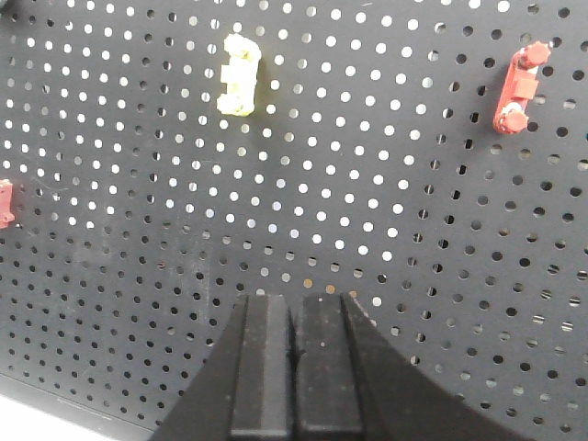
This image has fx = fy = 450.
1. Guess how far point (489, 340) is from the lens.
Options: 30 cm | 46 cm | 12 cm | 19 cm
30 cm
2. Tell me how far into the scene the yellow switch at pixel (238, 74) sits, measured from the camera.
Options: 14 cm | 28 cm
28 cm
3. I want to know how far point (146, 295) is from the camera.
Options: 19 cm | 35 cm
35 cm
4. Next: point (93, 305) or the red switch at pixel (520, 88), which is closer to the camera?
Options: point (93, 305) | the red switch at pixel (520, 88)
the red switch at pixel (520, 88)
5. what is distance of point (186, 220) to the camera
Options: 34 cm | 147 cm | 70 cm | 307 cm
34 cm
